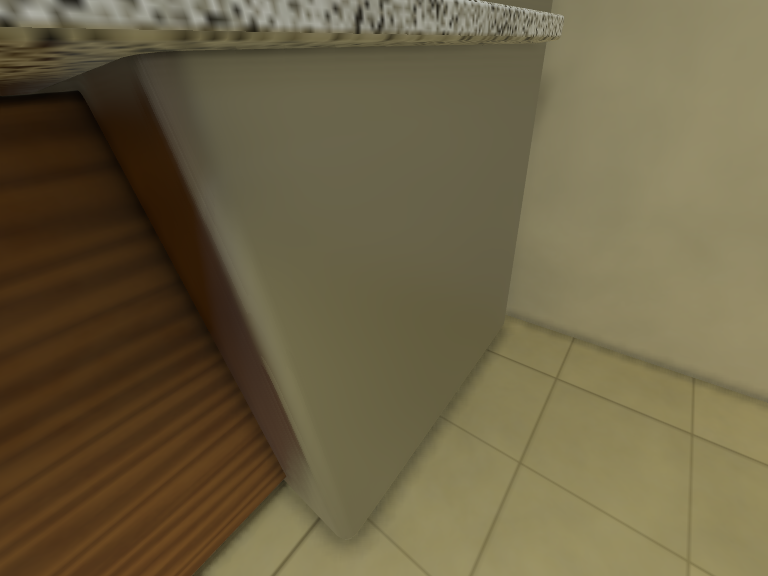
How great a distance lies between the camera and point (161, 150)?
0.25 meters

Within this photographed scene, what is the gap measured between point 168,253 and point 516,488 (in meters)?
0.85

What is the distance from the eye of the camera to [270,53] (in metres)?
0.26

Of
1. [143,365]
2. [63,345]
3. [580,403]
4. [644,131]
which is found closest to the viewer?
[63,345]

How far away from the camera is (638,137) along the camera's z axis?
763 millimetres

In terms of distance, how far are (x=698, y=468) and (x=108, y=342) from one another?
1.19 meters

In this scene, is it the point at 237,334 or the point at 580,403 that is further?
the point at 580,403

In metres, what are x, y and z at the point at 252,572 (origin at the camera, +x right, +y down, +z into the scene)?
(-0.275, 0.595, 0.661)

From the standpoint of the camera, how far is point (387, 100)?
38.0cm

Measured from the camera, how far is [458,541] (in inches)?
26.43

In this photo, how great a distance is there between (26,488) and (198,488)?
0.769 ft

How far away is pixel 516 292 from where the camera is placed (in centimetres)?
118.2

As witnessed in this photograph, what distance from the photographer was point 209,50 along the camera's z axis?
0.748 feet

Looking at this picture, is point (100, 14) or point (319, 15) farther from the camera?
point (319, 15)

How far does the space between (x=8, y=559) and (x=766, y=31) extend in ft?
4.61

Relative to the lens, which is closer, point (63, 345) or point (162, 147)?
point (162, 147)

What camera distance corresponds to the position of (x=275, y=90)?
0.27 m

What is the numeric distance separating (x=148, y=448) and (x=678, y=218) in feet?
3.93

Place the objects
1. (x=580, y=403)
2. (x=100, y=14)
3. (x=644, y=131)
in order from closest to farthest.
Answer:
1. (x=100, y=14)
2. (x=644, y=131)
3. (x=580, y=403)

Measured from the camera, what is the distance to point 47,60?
0.637 ft

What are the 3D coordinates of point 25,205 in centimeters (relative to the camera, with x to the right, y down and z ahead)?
(-34.0, -7.8, 30.0)

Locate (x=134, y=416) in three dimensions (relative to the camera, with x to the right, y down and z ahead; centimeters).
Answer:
(-33.9, 17.5, 43.0)

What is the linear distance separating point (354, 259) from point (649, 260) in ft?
2.94
